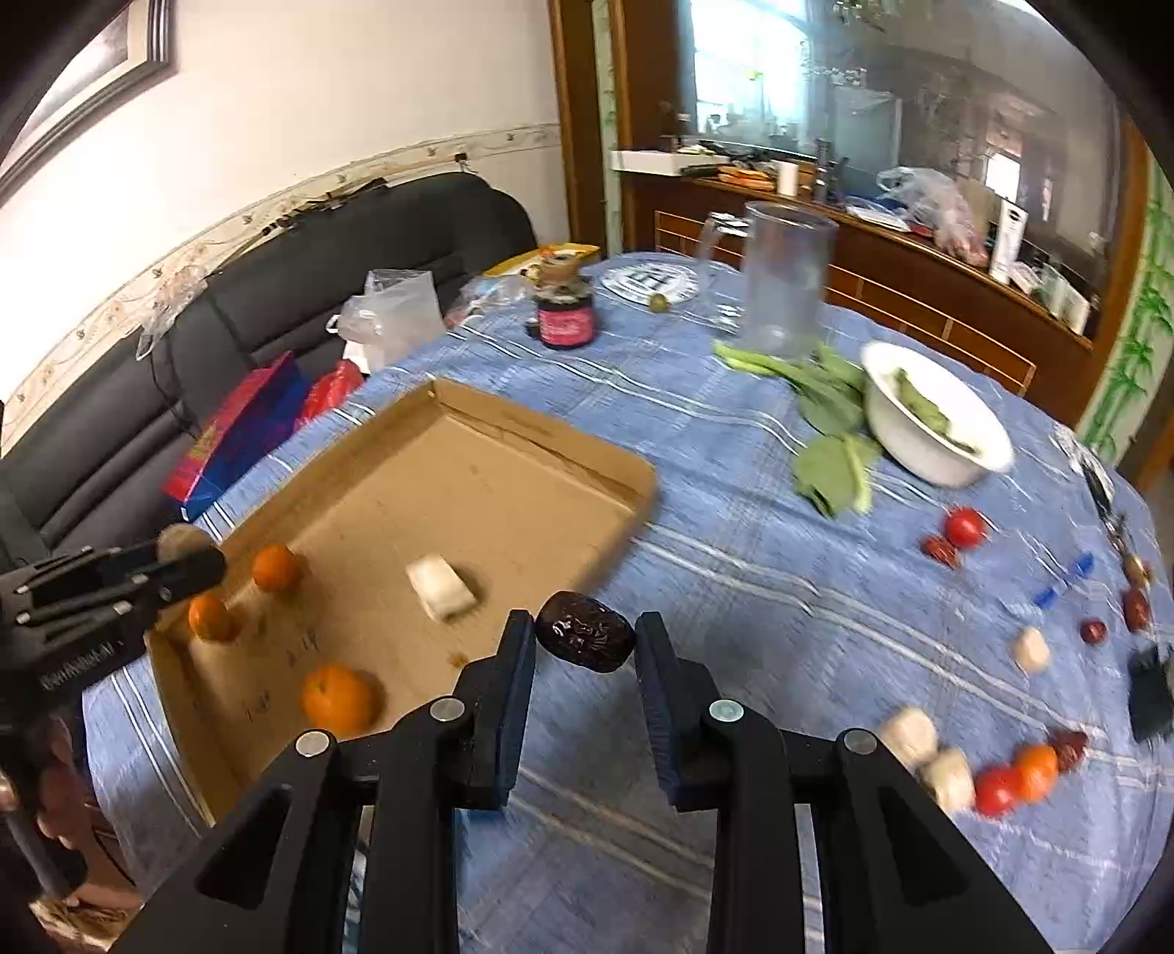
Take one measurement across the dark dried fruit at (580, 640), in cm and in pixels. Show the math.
True size: about 1.8 cm
Opposite edges: (571, 662), (599, 602)
Size in pixels = sqrt((599 - 571)^2 + (662 - 602)^2) = 66 px
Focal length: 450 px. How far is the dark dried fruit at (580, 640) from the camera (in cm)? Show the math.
Distance from the camera = focal length * true size / size in pixels = 450 * 1.8 / 66 = 12.3 cm
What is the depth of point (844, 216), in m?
0.618
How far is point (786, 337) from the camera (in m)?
0.354
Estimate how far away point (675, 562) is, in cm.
25.1
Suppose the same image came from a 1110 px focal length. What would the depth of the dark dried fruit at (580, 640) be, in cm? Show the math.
Distance from the camera = focal length * true size / size in pixels = 1110 * 1.8 / 66 = 30.3 cm
